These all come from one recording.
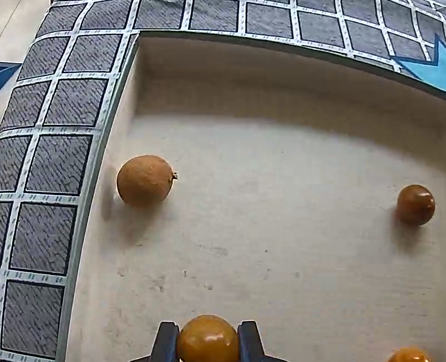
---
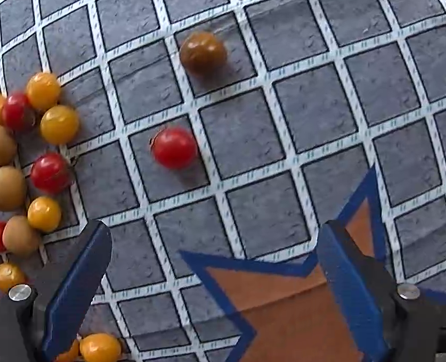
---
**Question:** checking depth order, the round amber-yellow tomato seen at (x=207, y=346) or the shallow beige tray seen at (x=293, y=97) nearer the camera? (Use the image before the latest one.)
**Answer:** The round amber-yellow tomato

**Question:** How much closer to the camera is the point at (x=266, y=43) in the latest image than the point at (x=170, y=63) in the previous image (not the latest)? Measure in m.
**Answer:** 0.039 m

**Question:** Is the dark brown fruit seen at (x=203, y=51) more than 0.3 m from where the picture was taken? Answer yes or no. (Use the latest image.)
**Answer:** No

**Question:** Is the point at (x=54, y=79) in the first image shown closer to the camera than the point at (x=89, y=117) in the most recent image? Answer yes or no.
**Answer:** No

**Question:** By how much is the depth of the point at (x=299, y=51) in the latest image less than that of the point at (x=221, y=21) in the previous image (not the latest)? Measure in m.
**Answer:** 0.078 m

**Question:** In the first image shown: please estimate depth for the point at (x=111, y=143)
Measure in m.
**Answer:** 0.154 m

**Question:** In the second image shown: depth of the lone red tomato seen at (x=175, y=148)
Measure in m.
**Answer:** 0.147 m

